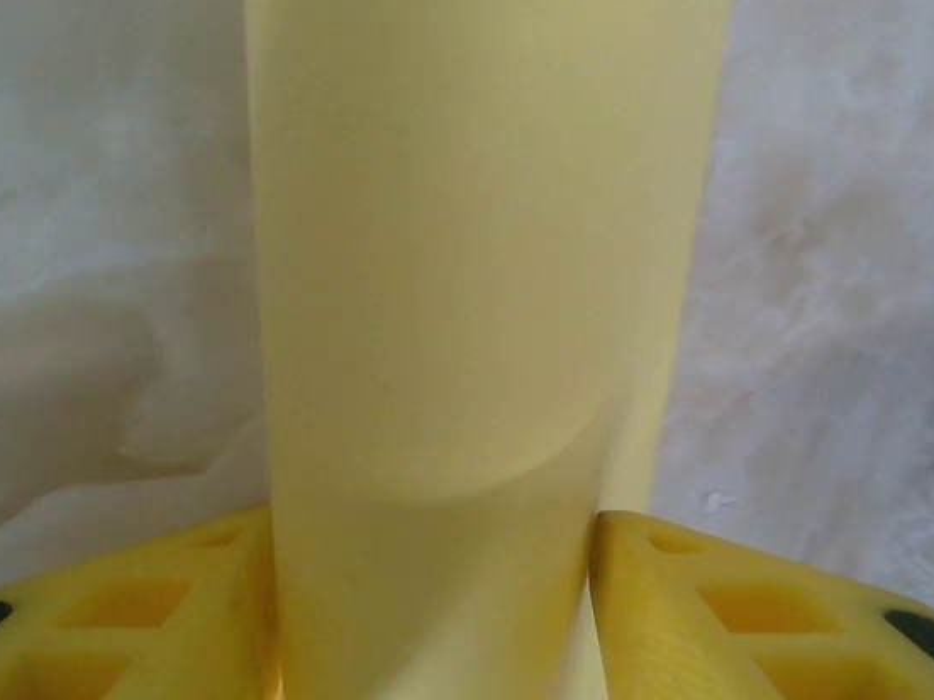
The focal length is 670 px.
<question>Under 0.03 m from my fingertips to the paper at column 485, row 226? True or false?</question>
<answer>false</answer>
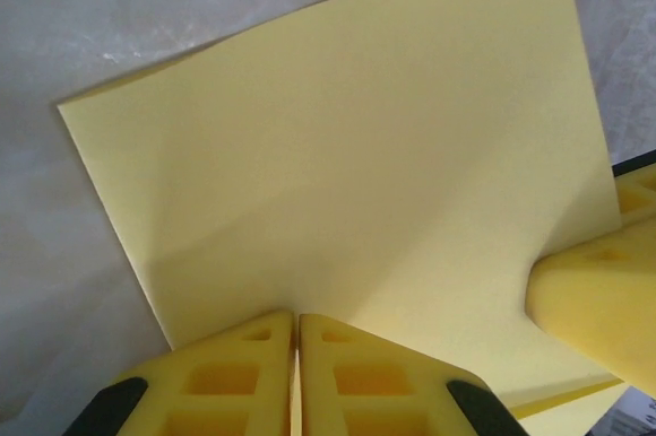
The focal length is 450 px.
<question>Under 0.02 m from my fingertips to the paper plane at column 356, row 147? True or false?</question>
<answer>false</answer>
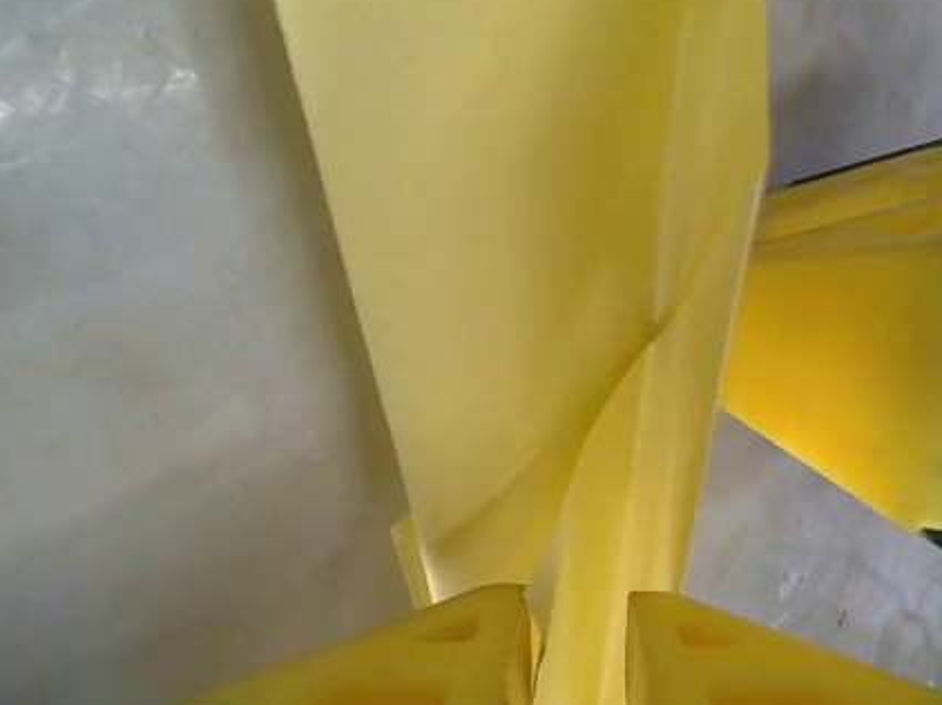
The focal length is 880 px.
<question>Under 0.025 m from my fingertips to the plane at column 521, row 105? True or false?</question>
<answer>false</answer>
